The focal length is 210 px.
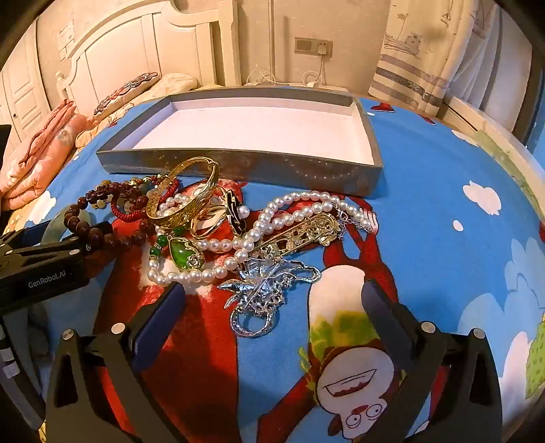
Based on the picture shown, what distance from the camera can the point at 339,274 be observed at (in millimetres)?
119

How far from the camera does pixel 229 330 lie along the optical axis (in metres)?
0.099

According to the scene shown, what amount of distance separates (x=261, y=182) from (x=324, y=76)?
97.5cm

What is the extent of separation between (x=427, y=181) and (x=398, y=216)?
0.078 meters

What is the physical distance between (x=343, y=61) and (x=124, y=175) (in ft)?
3.361

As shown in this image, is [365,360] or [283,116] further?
[283,116]

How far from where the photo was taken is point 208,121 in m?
0.242

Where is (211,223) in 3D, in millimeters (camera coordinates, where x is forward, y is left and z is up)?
(140, 43, 2)

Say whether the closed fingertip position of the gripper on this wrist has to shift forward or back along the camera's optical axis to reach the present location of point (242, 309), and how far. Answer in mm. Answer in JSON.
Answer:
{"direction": "back", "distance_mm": 25}

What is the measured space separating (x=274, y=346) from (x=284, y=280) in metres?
0.036

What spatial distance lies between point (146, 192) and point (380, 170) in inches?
7.34

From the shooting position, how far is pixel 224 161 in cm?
15.4

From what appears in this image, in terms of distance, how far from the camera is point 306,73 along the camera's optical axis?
813 millimetres

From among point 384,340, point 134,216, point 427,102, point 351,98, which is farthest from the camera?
point 427,102

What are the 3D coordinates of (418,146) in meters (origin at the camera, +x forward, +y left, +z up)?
(0.216, -0.192, 0.105)

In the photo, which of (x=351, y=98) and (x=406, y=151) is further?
(x=351, y=98)

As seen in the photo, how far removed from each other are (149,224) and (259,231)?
0.085 meters

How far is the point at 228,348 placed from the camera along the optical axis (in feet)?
0.304

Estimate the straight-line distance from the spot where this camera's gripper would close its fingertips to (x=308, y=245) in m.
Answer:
0.031

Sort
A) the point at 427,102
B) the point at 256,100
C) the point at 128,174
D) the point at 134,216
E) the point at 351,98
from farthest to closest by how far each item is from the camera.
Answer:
1. the point at 427,102
2. the point at 256,100
3. the point at 351,98
4. the point at 128,174
5. the point at 134,216

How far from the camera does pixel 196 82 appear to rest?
2.710 ft

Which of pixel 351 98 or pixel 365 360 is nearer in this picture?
pixel 365 360

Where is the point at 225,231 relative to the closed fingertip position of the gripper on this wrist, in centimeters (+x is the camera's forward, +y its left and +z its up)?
(0.8, 3.3, 3.3)

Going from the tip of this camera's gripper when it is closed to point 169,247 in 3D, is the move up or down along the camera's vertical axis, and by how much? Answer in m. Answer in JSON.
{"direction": "up", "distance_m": 0.023}

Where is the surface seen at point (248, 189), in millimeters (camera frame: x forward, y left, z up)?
(162, 20, 28)

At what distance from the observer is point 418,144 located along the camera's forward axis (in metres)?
0.221

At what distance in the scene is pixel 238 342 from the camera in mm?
95
